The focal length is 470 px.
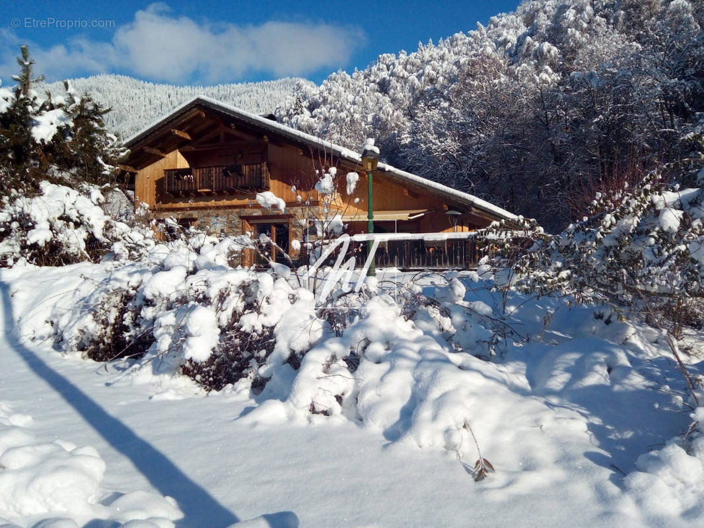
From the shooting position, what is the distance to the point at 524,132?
906 inches

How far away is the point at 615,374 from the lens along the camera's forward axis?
11.4 ft

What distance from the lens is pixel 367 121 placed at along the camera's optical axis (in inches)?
1259

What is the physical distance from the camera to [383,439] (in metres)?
3.15

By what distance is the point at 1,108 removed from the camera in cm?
1097

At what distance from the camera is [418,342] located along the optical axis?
396 cm

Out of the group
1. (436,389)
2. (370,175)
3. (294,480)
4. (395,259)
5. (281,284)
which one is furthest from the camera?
(395,259)

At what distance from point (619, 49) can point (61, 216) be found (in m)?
21.8

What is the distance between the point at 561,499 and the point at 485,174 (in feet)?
77.9

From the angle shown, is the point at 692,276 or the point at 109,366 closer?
the point at 692,276

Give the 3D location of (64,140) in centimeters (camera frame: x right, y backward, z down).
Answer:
(-699, -1145, -299)

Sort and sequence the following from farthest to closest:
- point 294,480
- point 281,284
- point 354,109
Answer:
point 354,109
point 281,284
point 294,480

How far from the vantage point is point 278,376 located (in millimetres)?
4141

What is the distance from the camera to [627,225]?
356 centimetres

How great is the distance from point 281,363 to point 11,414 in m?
2.11

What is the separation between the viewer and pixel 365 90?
1462 inches

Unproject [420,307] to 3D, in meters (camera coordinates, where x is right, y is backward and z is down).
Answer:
(0.69, -4.79, 0.44)

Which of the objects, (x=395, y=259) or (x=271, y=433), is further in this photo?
(x=395, y=259)

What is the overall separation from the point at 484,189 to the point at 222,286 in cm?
2122

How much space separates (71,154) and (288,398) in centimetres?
1060

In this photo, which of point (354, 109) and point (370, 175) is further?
point (354, 109)

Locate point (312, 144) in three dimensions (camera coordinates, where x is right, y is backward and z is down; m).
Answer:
(-1.12, -13.21, -3.34)

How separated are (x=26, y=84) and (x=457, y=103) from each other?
20456 millimetres
